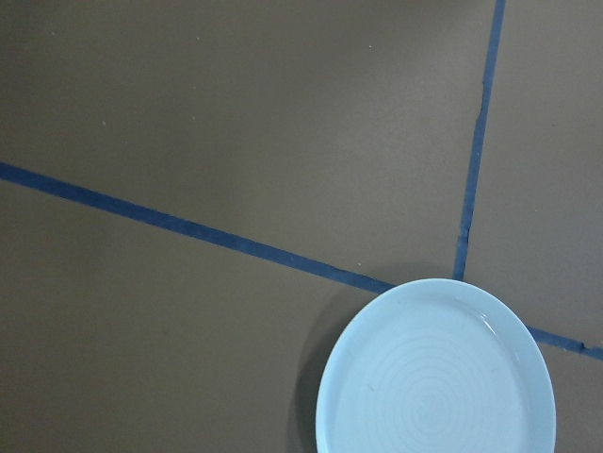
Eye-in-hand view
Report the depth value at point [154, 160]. Maybe 29.8 cm.
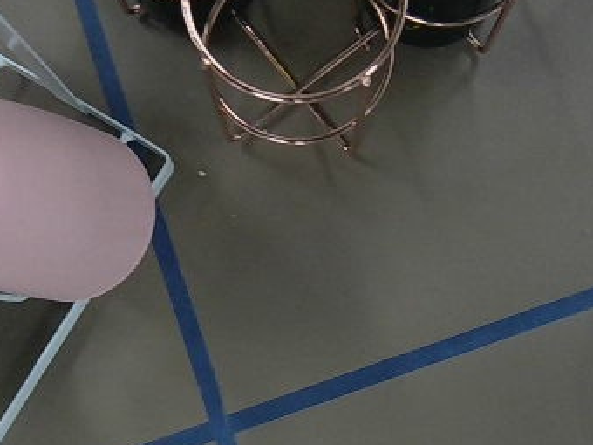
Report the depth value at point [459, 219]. Maybe 38.3 cm.
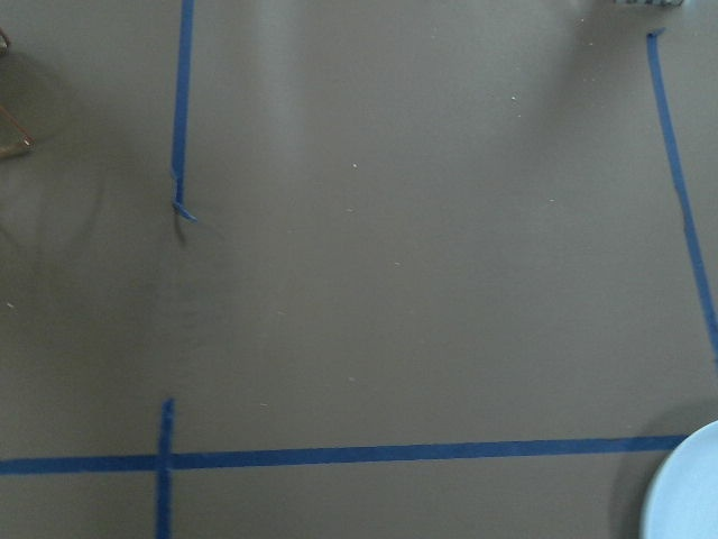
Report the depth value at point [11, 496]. Maybe 33.0 cm.
